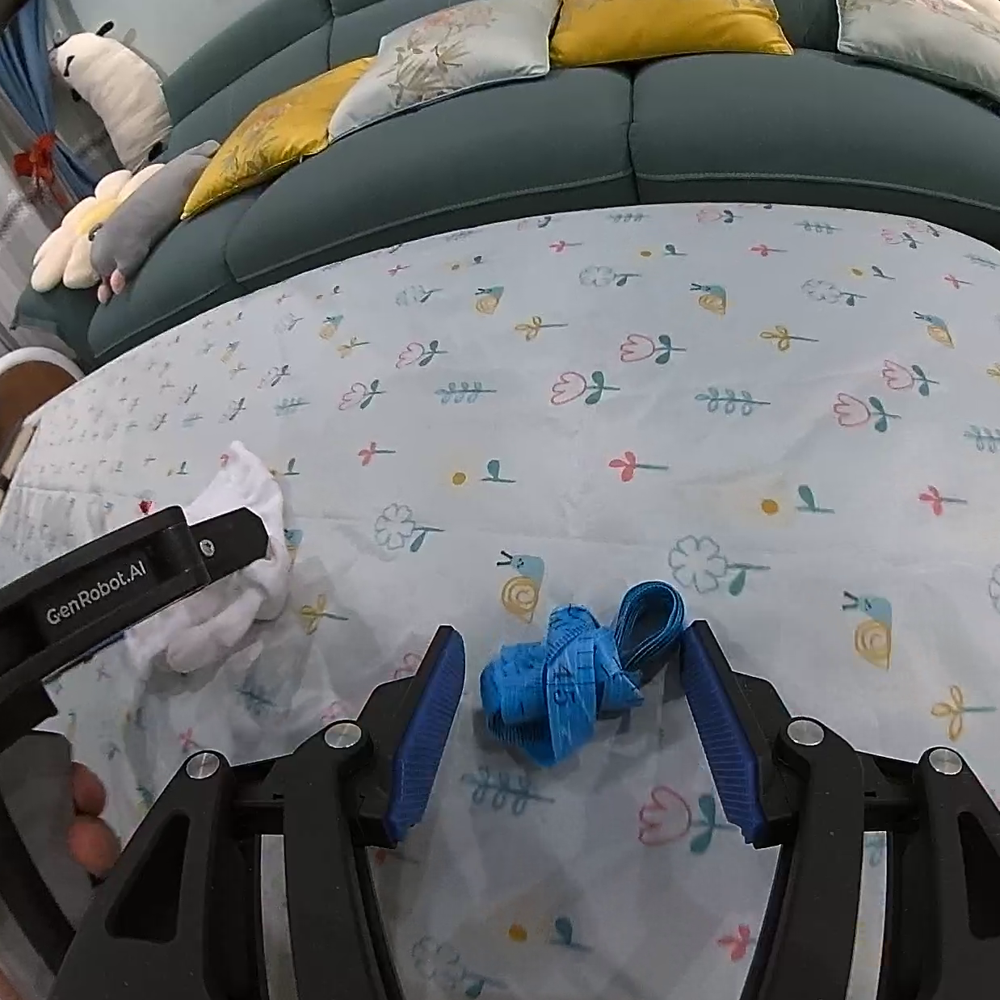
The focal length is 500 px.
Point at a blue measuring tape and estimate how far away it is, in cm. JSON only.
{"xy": [544, 695], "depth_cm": 10.4}
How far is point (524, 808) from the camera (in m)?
0.109
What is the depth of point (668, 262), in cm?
19.8
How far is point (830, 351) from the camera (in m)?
0.157
